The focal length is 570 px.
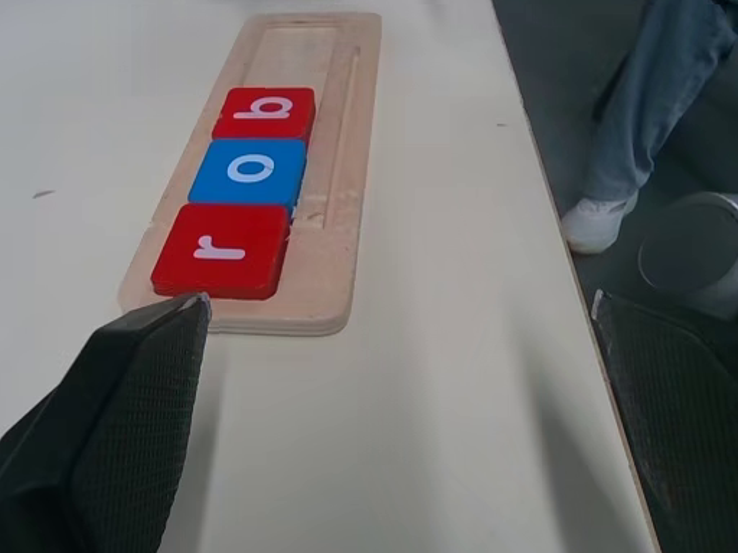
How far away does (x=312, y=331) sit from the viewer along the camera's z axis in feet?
0.45

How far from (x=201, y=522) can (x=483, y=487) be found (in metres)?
0.06

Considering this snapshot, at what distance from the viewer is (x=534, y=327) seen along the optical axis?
0.462ft

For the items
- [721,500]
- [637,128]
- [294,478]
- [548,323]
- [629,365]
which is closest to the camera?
[721,500]

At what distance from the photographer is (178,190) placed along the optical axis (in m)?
0.17

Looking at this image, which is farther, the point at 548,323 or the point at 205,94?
the point at 205,94

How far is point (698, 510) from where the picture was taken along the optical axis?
0.07m

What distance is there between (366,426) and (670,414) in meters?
0.06

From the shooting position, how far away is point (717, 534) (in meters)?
0.07

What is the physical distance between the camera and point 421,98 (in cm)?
21.1

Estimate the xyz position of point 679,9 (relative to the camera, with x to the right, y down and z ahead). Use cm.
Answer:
(48.4, -41.7, 87.3)

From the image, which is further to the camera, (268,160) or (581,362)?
(268,160)

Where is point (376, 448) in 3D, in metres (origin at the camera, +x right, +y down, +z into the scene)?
(0.002, 0.036, 0.120)

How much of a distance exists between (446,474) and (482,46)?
0.18m

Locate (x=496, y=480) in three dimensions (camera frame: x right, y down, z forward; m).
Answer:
(0.026, 0.042, 0.117)

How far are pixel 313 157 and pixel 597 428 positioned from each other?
109 mm

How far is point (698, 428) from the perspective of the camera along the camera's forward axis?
7.5 cm

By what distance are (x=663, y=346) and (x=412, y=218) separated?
0.09m

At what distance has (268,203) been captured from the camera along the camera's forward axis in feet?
0.50

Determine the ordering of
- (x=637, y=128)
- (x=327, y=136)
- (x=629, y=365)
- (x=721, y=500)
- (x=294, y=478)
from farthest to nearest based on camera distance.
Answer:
(x=637, y=128)
(x=327, y=136)
(x=294, y=478)
(x=629, y=365)
(x=721, y=500)

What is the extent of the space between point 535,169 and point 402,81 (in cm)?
6.9

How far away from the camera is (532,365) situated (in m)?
0.13

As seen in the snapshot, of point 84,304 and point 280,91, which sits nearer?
point 84,304
